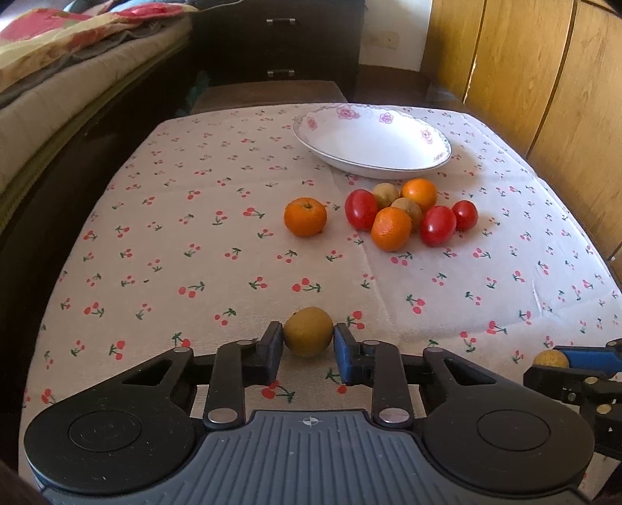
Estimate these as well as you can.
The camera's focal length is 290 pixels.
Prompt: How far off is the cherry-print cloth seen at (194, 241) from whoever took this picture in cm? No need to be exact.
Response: 23

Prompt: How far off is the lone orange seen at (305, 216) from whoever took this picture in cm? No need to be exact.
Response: 22

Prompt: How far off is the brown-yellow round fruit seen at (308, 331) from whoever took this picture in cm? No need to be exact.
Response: 15

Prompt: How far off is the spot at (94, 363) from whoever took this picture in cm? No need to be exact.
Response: 15

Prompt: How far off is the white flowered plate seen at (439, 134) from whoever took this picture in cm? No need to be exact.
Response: 32

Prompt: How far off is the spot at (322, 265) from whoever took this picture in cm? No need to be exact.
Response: 22

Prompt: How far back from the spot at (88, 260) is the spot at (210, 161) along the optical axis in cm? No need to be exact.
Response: 11

